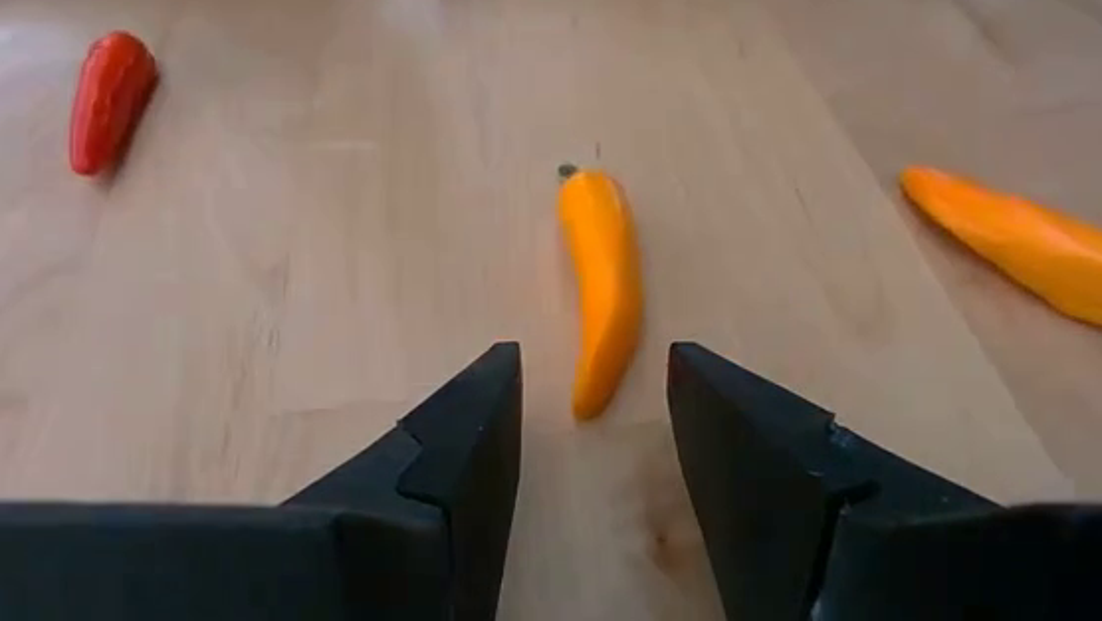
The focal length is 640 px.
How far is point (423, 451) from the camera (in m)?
0.068
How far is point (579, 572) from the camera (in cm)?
10.1
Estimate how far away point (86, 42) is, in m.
0.201
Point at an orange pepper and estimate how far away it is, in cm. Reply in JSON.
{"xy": [1079, 264], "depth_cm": 12.6}
